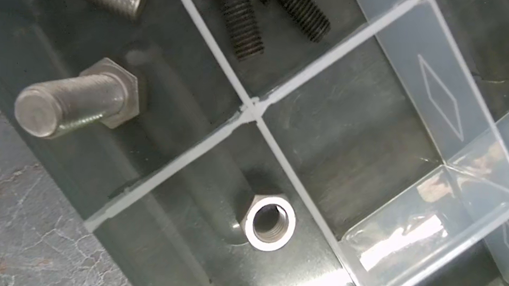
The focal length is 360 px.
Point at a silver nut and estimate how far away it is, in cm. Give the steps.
Position in the image: (269, 218)
Endpoints: (256, 248), (283, 196)
Size in pixels = √((283 - 256)² + (248 - 196)²) = 59 px
Physical size ≈ 2.4 cm
Distance from the camera = focal length × physical size / size in pixels = 360 × 2.4 / 59 = 14.6 cm
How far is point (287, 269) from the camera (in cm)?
17.1
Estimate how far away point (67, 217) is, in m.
0.157
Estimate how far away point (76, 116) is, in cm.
11.3
